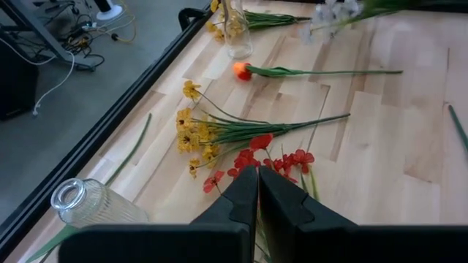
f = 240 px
Prompt: What three-part shift, in the hand's frame, reaches the vase at pixel (236,32)? Reply in plain English.
Response: My fingers reach the vase at pixel (236,32) once I move 11 mm to the left, 85 mm up and 437 mm forward.

Prompt: Can you confirm the yellow blossom at pixel (191,92) lies to the right of the end effector? Return a boolean.
Response: false

Prompt: In gripper-forward terms, how far away is the yellow blossom at pixel (191,92) from the tips? Reply in plain English.
Response: Looking down the gripper's axis, the fingertips are behind the yellow blossom at pixel (191,92) by 352 mm.

